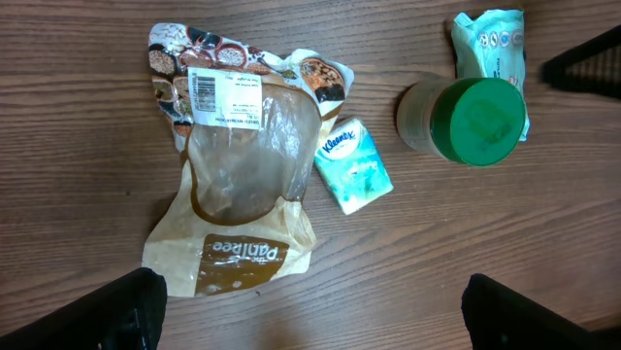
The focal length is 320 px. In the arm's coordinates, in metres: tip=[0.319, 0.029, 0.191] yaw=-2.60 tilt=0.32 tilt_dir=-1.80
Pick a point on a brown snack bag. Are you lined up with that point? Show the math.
Brown snack bag: at (248, 102)
Spot straight below the gripper: (265, 173)
Gap right in the image ≈ -0.011 m
Gap up in the image ≈ 0.055 m
Image right, in the arm's axes = (cos(yaw), sin(yaw)) = (cos(-2.60), sin(-2.60)) = (-0.857, -0.516)
Image up, in the arm's axes = (-sin(yaw), cos(yaw)) = (0.516, -0.857)
Move = gap right × image right + gap up × image up = -0.011 × (-0.857, -0.516) + 0.055 × (0.516, -0.857) = (0.038, -0.041) m
Goal = tip + move = (0.319, 0.029) + (0.038, -0.041) = (0.357, -0.012) m
Length of the move = √(0.038² + (-0.041)²) = 0.056 m
Lined up (within 0.02 m)? 0.056 ≥ 0.02, so no
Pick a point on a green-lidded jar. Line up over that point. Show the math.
Green-lidded jar: at (460, 116)
Spot straight below the gripper: (265, 173)
Gap right in the image ≈ 0.137 m
Gap up in the image ≈ 0.046 m
Image right, in the arm's axes = (cos(yaw), sin(yaw)) = (cos(-2.60), sin(-2.60)) = (-0.857, -0.516)
Image up, in the arm's axes = (-sin(yaw), cos(yaw)) = (0.516, -0.857)
Move = gap right × image right + gap up × image up = 0.137 × (-0.857, -0.516) + 0.046 × (0.516, -0.857) = (-0.094, -0.110) m
Goal = tip + move = (0.319, 0.029) + (-0.094, -0.110) = (0.225, -0.081) m
Length of the move = √((-0.094)² + (-0.110)²) = 0.145 m
Lined up before moving (within 0.02 m)? 0.145 ≥ 0.02, so no
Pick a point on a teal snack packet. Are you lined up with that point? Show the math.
Teal snack packet: at (488, 38)
Spot straight below the gripper: (265, 173)
Gap right in the image ≈ 0.201 m
Gap up in the image ≈ 0.113 m
Image right, in the arm's axes = (cos(yaw), sin(yaw)) = (cos(-2.60), sin(-2.60)) = (-0.857, -0.516)
Image up, in the arm's axes = (-sin(yaw), cos(yaw)) = (0.516, -0.857)
Move = gap right × image right + gap up × image up = 0.201 × (-0.857, -0.516) + 0.113 × (0.516, -0.857) = (-0.114, -0.201) m
Goal = tip + move = (0.319, 0.029) + (-0.114, -0.201) = (0.205, -0.172) m
Length of the move = √((-0.114)² + (-0.201)²) = 0.231 m
Lined up (within 0.02 m)? 0.231 ≥ 0.02, so no
